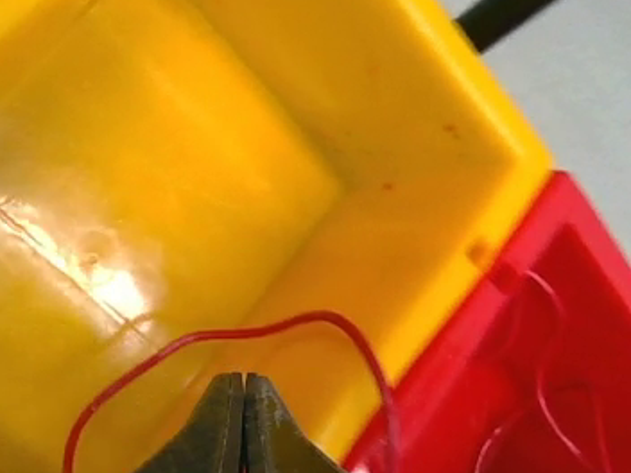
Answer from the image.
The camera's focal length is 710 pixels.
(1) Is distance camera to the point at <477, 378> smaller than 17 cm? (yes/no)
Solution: No
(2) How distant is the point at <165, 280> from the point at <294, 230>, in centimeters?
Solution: Approx. 4.7 cm
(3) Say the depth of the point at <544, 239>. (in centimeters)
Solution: Approx. 18.6 cm
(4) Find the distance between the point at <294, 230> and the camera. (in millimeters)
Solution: Approx. 237 mm
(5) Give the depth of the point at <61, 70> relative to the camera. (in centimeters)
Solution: Approx. 19.9 cm
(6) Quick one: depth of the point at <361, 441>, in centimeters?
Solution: Approx. 16.0 cm
